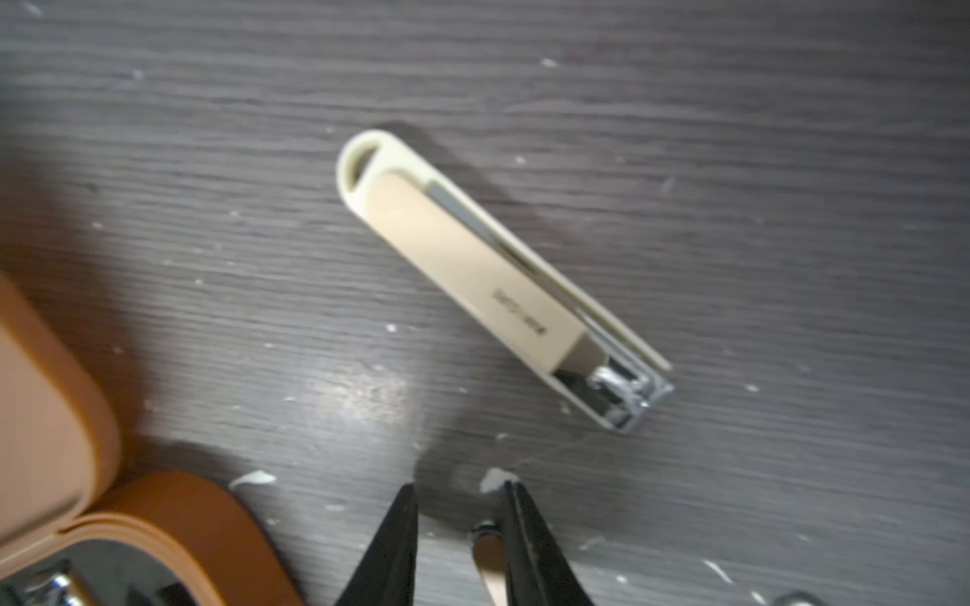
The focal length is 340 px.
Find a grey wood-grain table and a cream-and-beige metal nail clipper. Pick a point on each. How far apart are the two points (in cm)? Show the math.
Grey wood-grain table: pixel (734, 157), depth ≈ 7.3 cm
Cream-and-beige metal nail clipper: pixel (499, 283), depth ≈ 7.3 cm
Offset in the image plane ≈ 5.7 cm
Depth offset = 7.3 - 7.3 = 0.0 cm
Straight-line distance = √(offset in the image plane² + depth offset²) = √(5.7² + 0.0²) = 5.7 cm
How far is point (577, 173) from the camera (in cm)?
7.7
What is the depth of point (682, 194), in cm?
7.6
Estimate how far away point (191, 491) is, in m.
0.102
